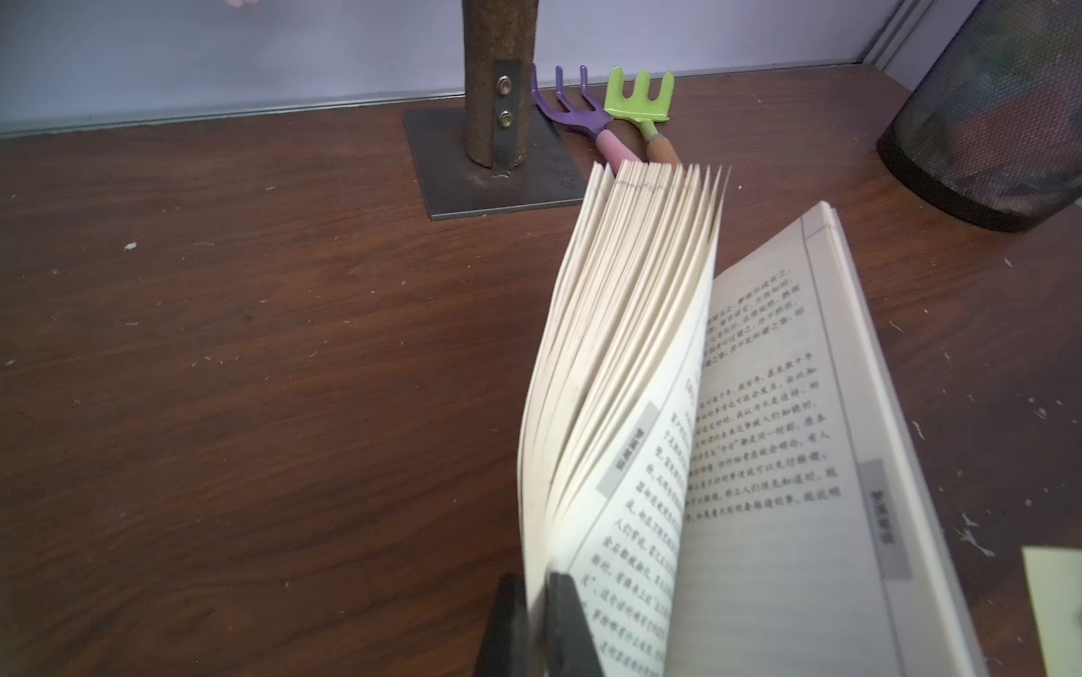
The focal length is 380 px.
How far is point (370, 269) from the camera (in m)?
0.268
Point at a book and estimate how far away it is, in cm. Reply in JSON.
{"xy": [723, 492], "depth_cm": 13.4}
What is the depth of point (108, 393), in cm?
20.8
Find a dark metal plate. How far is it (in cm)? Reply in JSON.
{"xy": [464, 189], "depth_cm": 31.5}
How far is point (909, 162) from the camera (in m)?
0.418
